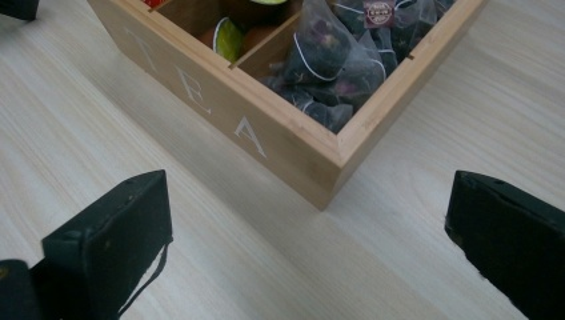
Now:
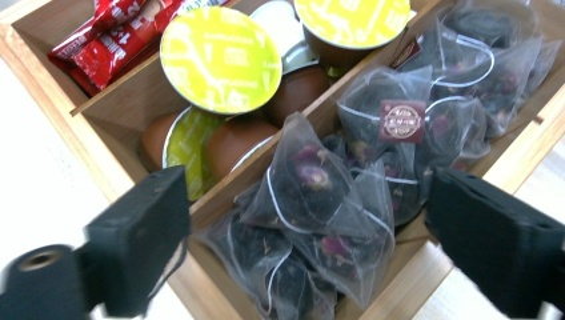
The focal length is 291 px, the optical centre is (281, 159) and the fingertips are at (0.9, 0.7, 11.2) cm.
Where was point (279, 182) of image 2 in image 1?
[302, 42]
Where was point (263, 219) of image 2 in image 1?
[291, 80]
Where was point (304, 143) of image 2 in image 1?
[317, 16]
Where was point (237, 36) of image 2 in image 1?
out of view
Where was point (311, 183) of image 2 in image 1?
[326, 42]
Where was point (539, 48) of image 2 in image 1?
out of view
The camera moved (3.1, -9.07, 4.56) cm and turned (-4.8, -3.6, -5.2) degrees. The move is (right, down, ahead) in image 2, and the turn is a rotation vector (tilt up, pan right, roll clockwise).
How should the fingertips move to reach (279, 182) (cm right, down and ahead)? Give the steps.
In image 1: (302, 42)
Lens distortion: small
Corrected for the turn = (302, 42) rotated by (4.8, 3.6, 5.2) degrees = (334, 15)
Disparity in y = 15 - 182 = -167 px
Pixels from centre = 15 - 159 = -144 px
Depth = (focal length × move down - pixels from centre × move ahead) / disparity = (291 × (-9.07) - (-144) × 4.56) / (-167) = (-2639.37 - (-656.64)) / (-167) = -1982.73 / (-167) = 11.9 cm
Right of the camera = (x - centre x) × depth / focal length = (279 - 281) × 11.9 / 291 = -0.1 cm
Down from the camera = (y - centre y) × depth / focal length = (182 - 159) × 11.9 / 291 = 0.9 cm
Offset = (right, down, depth) - fingertips = (-0.1, 0.9, 11.9) - (0.9, 0.7, 11.2) = (-1.0, 0.2, 0.7) cm
Would closing now pinch that exact spot? maybe
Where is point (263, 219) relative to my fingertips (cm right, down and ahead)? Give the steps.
In image 1: (291, 80)
Lens distortion: small
Corrected for the turn = (291, 80) rotated by (4.8, 3.6, 5.2) degrees = (318, 55)
Disparity in y = 55 - 219 = -164 px
Pixels from centre = 55 - 159 = -104 px
Depth = (focal length × move down - pixels from centre × move ahead) / disparity = (291 × (-9.07) - (-104) × 4.56) / (-164) = (-2639.37 - (-474.24)) / (-164) = -2165.13 / (-164) = 13.2 cm
Right of the camera = (x - centre x) × depth / focal length = (263 - 281) × 13.2 / 291 = -0.8 cm
Down from the camera = (y - centre y) × depth / focal length = (219 - 159) × 13.2 / 291 = 2.7 cm
Offset = (right, down, depth) - fingertips = (-0.8, 2.7, 13.2) - (0.9, 0.7, 11.2) = (-1.7, 2.0, 2.0) cm
Would closing now pinch that exact spot? no
